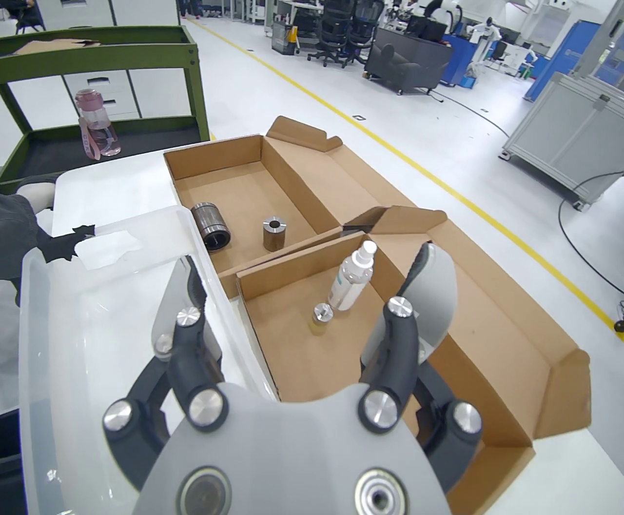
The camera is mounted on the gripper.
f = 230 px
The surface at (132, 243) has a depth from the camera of 32 cm.
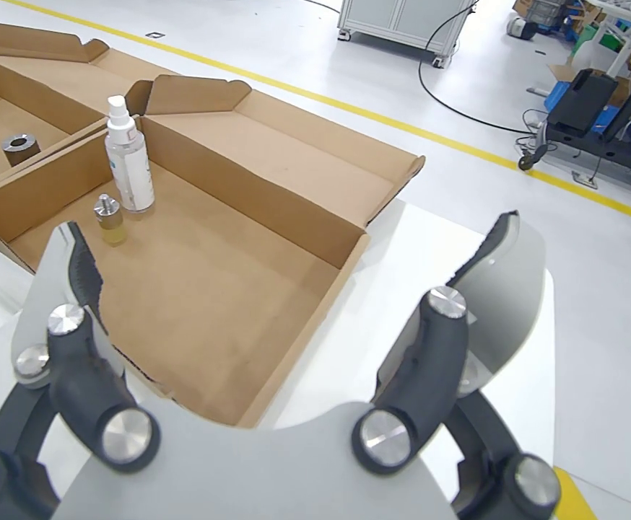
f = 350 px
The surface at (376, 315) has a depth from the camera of 38 cm.
